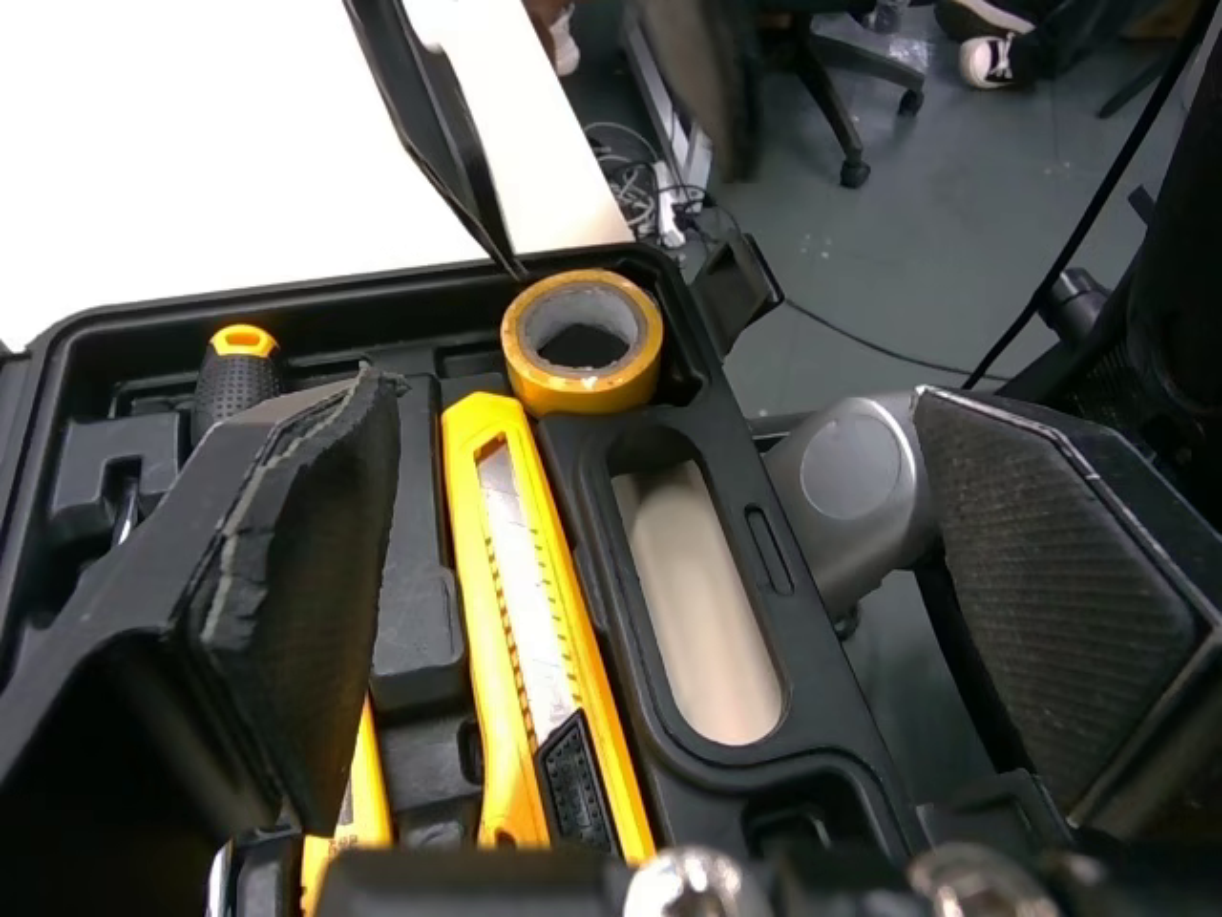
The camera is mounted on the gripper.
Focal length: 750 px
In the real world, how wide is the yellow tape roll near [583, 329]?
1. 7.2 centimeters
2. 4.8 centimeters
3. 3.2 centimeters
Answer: 2. 4.8 centimeters
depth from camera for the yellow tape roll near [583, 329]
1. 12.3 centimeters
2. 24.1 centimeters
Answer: 2. 24.1 centimeters
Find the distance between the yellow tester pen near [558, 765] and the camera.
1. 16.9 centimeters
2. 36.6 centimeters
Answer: 1. 16.9 centimeters
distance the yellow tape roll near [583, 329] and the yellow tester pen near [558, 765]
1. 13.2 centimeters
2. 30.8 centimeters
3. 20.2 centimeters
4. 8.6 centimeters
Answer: 1. 13.2 centimeters
